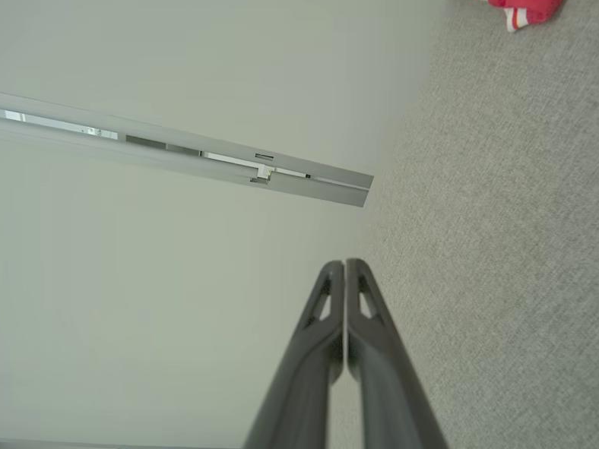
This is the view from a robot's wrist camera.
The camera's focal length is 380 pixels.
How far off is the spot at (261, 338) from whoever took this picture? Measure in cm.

100.3 centimeters.

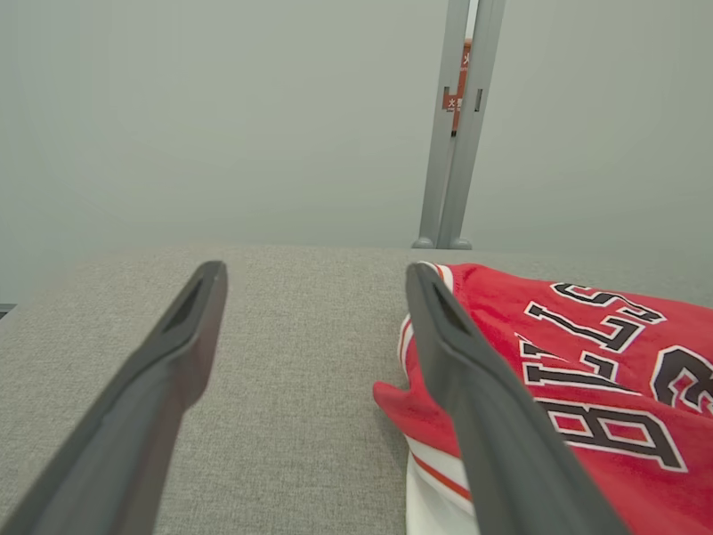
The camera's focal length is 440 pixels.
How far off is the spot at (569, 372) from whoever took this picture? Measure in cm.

25.8 centimeters.

